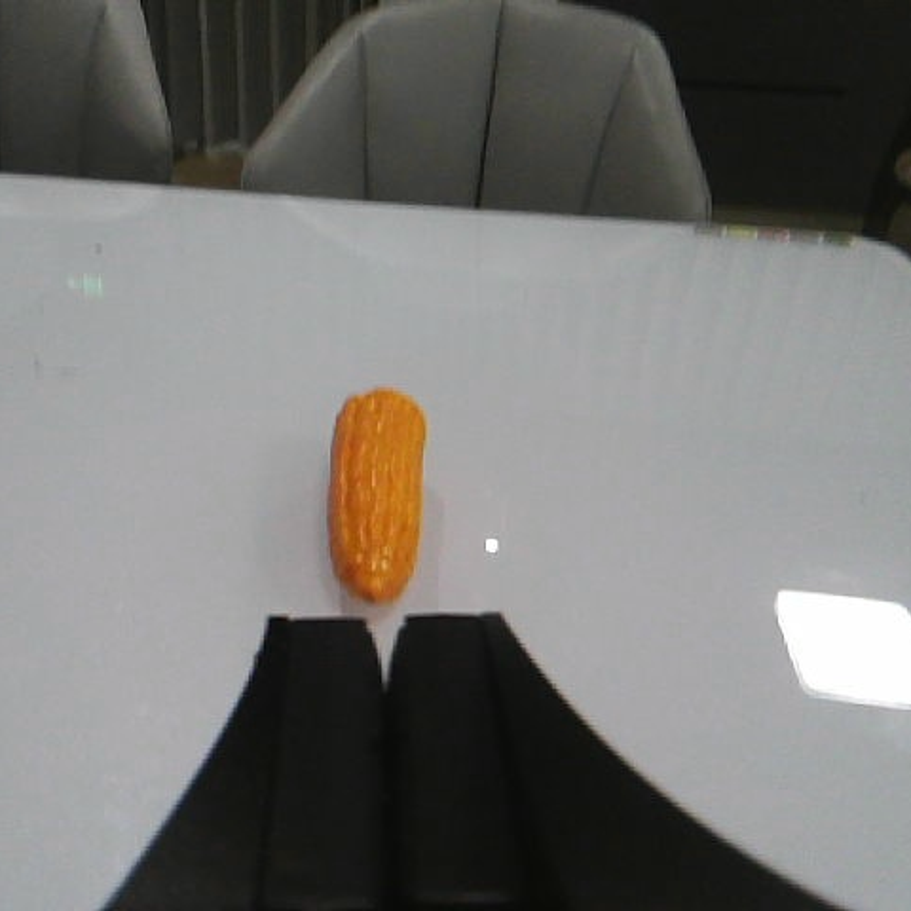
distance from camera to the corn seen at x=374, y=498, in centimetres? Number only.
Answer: 39.6
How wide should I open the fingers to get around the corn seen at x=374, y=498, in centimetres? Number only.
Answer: 4.1
